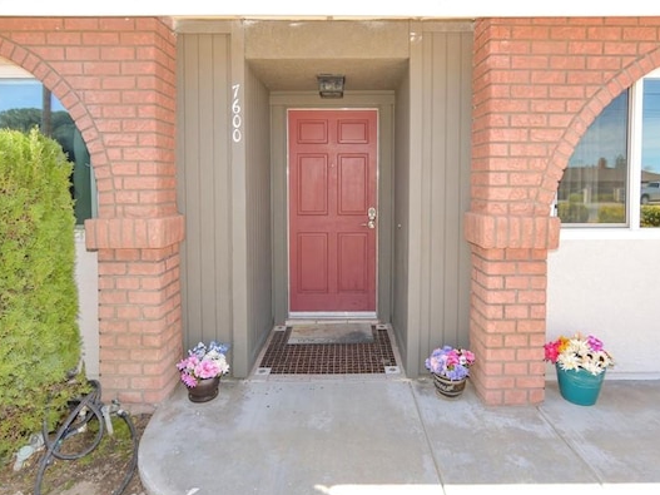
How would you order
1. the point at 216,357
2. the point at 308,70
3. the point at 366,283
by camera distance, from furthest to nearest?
the point at 366,283 > the point at 308,70 > the point at 216,357

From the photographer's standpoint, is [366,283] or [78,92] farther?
[366,283]

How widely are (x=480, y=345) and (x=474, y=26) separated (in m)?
2.11

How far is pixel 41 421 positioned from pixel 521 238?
290 centimetres

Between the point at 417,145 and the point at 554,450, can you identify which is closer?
the point at 554,450

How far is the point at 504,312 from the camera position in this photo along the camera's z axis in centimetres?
344

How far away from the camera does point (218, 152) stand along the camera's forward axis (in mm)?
3841

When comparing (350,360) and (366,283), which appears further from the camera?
(366,283)

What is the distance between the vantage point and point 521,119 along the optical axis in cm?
335

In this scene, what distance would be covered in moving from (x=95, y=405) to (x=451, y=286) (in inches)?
95.0

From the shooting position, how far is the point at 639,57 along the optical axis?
3.34 metres

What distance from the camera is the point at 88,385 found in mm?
3193

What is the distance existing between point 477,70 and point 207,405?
2.76m

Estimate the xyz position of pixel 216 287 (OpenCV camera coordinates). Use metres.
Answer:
(-0.81, 0.29, 3.93)

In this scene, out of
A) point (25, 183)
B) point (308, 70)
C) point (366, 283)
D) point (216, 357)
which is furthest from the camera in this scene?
point (366, 283)

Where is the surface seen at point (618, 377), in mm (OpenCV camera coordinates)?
(2064, 933, 3919)

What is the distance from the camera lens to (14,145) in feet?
9.26

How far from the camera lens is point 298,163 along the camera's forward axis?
542cm

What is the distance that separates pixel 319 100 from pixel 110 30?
226 centimetres

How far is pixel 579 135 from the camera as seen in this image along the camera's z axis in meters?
3.37

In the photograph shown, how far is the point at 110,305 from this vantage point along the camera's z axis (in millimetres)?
3479

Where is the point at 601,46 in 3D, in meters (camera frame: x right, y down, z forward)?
(1.64, -1.21, 3.33)

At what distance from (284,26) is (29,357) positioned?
102 inches
